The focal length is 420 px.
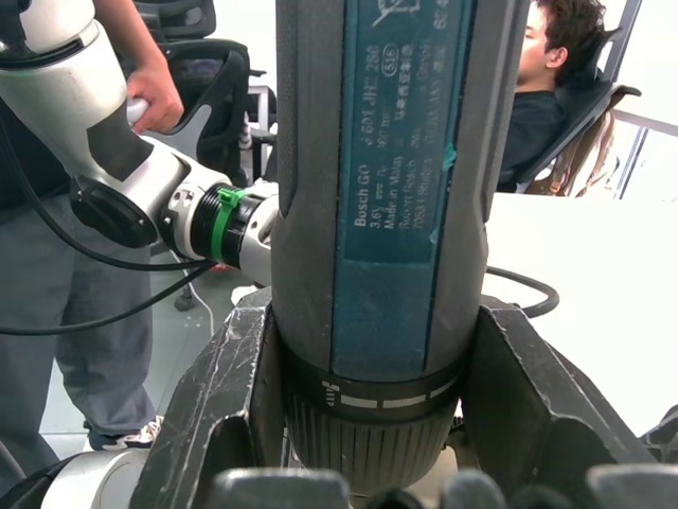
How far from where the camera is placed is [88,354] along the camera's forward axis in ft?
2.412

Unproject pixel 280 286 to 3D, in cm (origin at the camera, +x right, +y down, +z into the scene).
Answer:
(-1.0, 0.6, 7.0)

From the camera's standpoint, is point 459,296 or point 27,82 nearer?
point 459,296

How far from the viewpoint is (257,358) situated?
0.063m

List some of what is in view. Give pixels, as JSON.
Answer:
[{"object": "standing person", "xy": [63, 349]}, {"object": "seated person", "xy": [546, 105]}]

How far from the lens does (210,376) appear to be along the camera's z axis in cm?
6.2

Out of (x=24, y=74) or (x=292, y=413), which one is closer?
(x=292, y=413)

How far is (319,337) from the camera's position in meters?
0.068

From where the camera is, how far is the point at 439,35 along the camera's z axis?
0.054 m

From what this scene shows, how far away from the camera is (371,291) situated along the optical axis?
0.063 m

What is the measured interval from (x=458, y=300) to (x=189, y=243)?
24.6 cm

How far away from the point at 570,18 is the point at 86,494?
47.76 inches

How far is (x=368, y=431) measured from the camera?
7.5 cm

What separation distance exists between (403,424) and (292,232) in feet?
0.132

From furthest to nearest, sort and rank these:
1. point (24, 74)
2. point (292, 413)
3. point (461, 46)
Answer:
point (24, 74), point (292, 413), point (461, 46)

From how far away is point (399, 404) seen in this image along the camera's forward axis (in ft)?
0.236

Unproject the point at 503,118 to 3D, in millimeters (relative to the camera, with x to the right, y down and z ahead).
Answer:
(24, -20, 61)

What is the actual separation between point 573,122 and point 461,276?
1.215 meters
